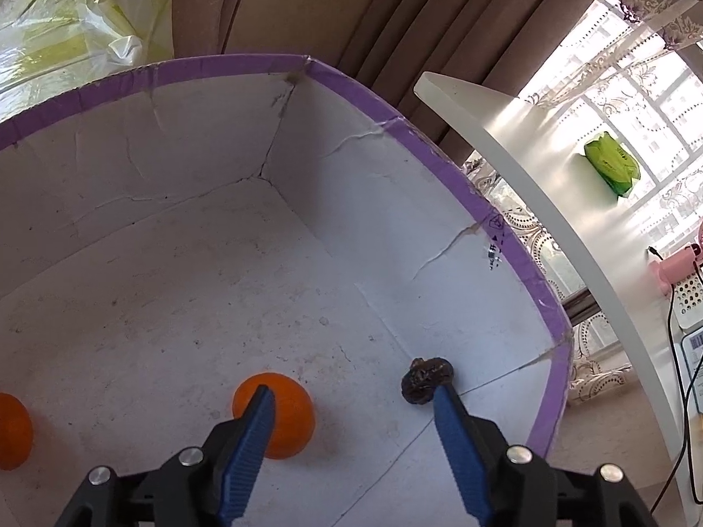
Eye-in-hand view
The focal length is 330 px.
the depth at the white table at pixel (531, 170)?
That's 21.6 cm.

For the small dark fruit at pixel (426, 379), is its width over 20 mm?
yes

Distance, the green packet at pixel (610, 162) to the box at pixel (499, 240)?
The distance is about 59.9 cm.

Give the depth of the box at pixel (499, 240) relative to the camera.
Somewhere near 17.1 cm.

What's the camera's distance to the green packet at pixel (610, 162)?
Roughly 48.2 cm from the viewpoint.

